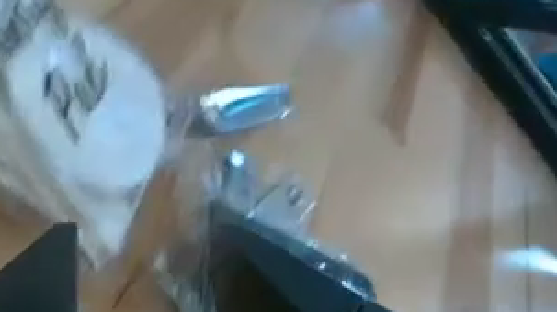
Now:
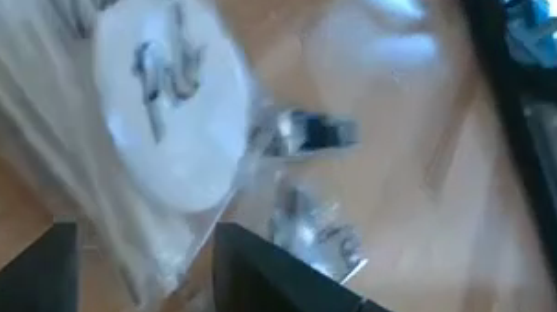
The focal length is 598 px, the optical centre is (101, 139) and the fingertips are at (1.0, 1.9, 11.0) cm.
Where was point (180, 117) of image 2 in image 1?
[93, 120]
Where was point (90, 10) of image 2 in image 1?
out of view
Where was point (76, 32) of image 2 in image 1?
out of view
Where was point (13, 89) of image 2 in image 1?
out of view
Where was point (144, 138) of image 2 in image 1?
[65, 142]
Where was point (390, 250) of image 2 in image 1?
[356, 195]
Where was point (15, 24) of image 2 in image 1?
out of view
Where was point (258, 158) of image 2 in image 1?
[182, 138]
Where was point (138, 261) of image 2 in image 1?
[87, 237]
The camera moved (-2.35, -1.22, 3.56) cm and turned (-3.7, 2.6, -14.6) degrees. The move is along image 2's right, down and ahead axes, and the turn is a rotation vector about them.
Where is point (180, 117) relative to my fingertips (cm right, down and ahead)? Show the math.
Same point in image 1: (93, 120)
Lens distortion: small
Corrected for the turn = (93, 120) rotated by (3.7, -2.6, 14.6) degrees = (76, 77)
Shift in x = 76 − 180 = -104 px
Pixels from centre = 76 − 101 = -25 px
Depth = (focal length × move right − pixels from centre × move ahead) / shift = (598 × (-2.35) − (-25) × 3.56) / (-104) = (-1405.3 − (-89)) / (-104) = -1316.3 / (-104) = 12.7 cm
Right of the camera = (x − centre x) × depth / focal length = (180 − 101) × 12.7 / 598 = 1.7 cm
Down from the camera = (y − centre y) × depth / focal length = (117 − 139) × 12.7 / 598 = -0.5 cm
Offset = (right, down, depth) − fingertips = (1.7, -0.5, 12.7) − (1.0, 1.9, 11.0) = (0.7, -2.4, 1.7) cm
Between the fingers? no
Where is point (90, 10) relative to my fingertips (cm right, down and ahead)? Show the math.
Same point in image 1: out of view, so can't triangulate
Depth ≈ 11.6 cm
Right of the camera = (x − centre x) × depth / focal length = (90 − 101) × 11.6 / 598 = -0.2 cm
Down from the camera = (y − centre y) × depth / focal length = (10 − 139) × 11.6 / 598 = -2.5 cm
Offset = (right, down, depth) − fingertips = (-0.2, -2.5, 11.6) − (1.0, 1.9, 11.0) = (-1.2, -4.4, 0.6) cm
Between the fingers? no
